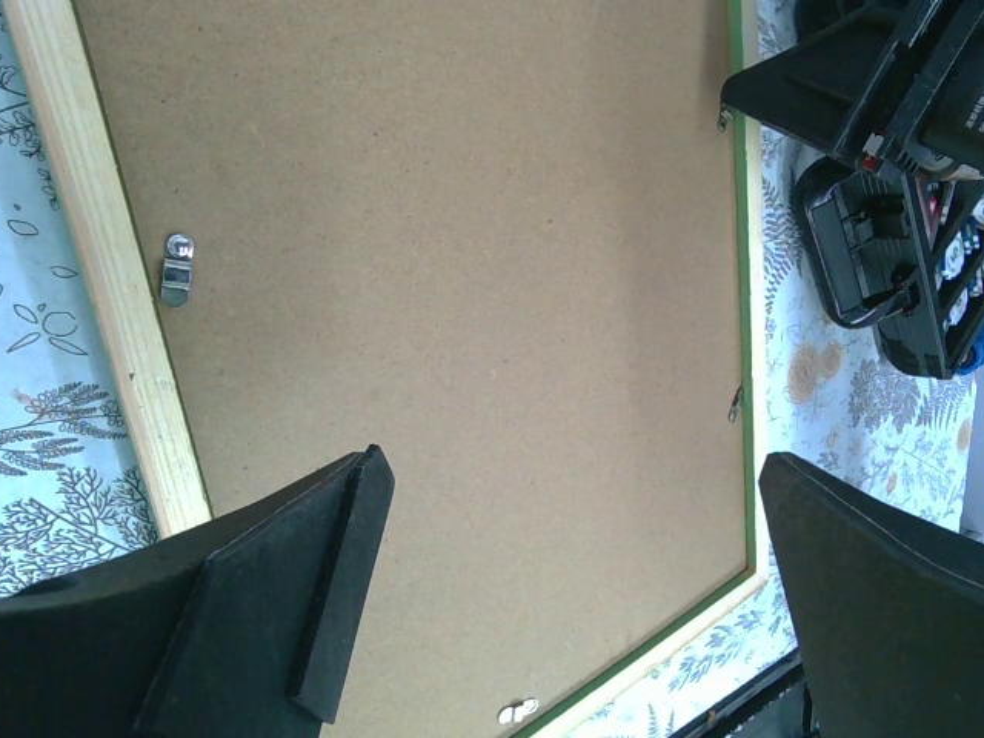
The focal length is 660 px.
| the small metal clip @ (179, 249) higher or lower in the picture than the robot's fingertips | higher |
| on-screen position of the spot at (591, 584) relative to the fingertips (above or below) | below |
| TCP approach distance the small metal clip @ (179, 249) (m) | 0.087 |
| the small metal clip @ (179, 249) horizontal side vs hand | left |
